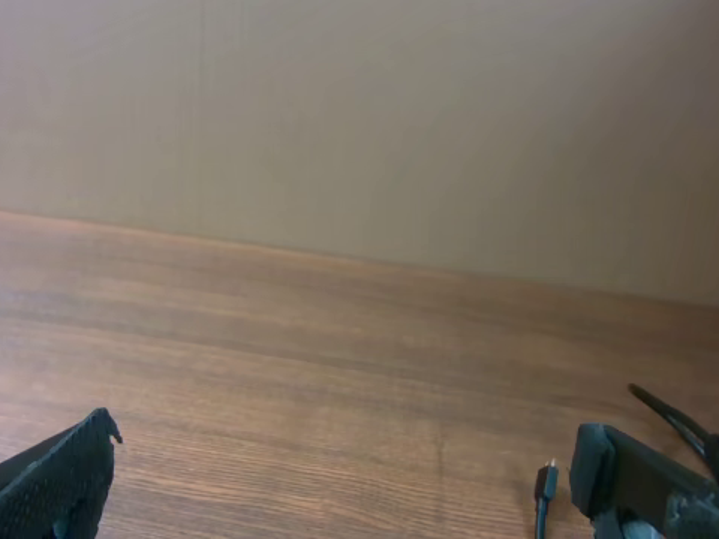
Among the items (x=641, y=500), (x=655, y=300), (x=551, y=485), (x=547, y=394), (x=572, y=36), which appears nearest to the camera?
(x=641, y=500)

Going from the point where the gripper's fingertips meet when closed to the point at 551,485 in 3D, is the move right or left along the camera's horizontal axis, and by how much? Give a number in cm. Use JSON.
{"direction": "right", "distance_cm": 12.6}

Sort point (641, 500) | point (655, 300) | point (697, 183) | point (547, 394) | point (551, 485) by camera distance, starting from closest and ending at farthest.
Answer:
point (641, 500), point (551, 485), point (547, 394), point (697, 183), point (655, 300)

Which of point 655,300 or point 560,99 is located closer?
point 560,99

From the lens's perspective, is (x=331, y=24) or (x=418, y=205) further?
(x=418, y=205)

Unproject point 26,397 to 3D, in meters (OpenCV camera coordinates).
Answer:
(-0.240, 0.092, 0.343)

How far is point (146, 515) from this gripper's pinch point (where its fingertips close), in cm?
24.2

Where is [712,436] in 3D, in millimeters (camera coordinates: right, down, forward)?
(292, 138, 404)

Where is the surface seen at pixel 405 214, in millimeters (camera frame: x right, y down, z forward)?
(58, -70, 619)

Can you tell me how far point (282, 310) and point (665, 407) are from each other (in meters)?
0.354

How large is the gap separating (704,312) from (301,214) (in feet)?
1.759

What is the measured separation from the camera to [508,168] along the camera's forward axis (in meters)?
0.589

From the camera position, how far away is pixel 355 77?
1.808 ft

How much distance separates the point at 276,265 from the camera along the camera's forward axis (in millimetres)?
591

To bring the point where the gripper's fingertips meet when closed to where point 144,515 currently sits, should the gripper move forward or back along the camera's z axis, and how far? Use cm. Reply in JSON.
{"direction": "forward", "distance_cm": 18.0}

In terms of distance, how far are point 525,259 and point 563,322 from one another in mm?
113

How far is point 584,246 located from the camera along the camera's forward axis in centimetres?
62.7

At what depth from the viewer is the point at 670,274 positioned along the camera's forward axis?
639mm

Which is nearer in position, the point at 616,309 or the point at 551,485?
the point at 551,485

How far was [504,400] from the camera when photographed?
1.354 ft

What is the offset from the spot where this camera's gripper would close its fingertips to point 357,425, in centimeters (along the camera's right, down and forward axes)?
(0.0, 8.2, 26.9)

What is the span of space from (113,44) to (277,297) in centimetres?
34.9

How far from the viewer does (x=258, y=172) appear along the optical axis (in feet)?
1.982

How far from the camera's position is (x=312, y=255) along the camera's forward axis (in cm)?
63.3

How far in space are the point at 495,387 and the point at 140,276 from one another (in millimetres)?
383

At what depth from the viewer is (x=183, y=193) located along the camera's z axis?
62.0cm

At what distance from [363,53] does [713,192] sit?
45.3 cm
